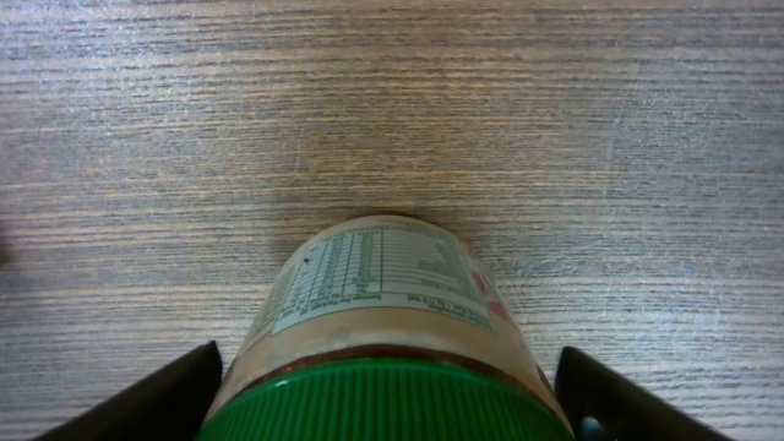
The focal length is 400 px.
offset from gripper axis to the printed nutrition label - 0 cm to the left, then 3 cm up
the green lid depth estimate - 6 cm
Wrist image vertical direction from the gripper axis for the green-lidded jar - up
